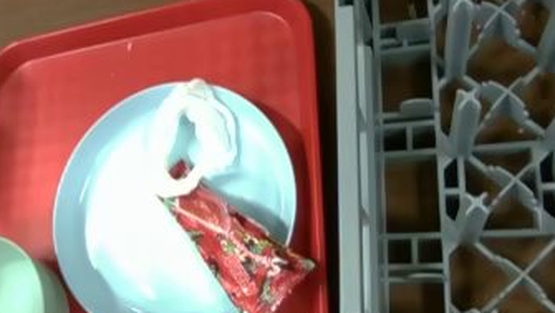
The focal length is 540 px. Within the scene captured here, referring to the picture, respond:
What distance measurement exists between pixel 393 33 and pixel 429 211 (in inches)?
4.75

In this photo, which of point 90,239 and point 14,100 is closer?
point 90,239

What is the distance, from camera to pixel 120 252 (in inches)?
15.19

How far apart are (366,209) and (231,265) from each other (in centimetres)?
10.7

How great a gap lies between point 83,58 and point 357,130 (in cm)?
28.4

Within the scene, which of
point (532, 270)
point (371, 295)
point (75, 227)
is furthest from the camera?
point (75, 227)

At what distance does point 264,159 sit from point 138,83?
5.17 inches

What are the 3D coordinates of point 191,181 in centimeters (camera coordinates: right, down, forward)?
(-5.9, 1.7, 36.4)

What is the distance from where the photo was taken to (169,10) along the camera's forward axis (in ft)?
1.398

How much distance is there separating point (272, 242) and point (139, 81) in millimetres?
181

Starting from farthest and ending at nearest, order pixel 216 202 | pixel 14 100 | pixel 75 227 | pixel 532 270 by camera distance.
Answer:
pixel 14 100 → pixel 75 227 → pixel 216 202 → pixel 532 270

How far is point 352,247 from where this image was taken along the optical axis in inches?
9.76

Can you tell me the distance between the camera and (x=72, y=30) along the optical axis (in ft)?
1.461

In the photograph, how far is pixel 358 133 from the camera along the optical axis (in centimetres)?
26.7

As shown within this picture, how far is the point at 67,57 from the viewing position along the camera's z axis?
458mm

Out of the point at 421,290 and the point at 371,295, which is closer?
the point at 371,295

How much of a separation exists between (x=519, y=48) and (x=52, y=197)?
0.351 metres

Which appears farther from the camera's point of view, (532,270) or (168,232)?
(168,232)

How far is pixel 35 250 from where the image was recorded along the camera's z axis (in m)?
0.409

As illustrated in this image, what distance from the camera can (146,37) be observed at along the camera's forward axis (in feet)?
1.445

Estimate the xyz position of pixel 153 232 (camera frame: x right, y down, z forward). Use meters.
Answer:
(-0.091, 0.055, 0.383)

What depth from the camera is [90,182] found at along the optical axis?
1.329ft

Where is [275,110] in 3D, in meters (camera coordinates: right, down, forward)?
(-0.002, -0.032, 0.388)
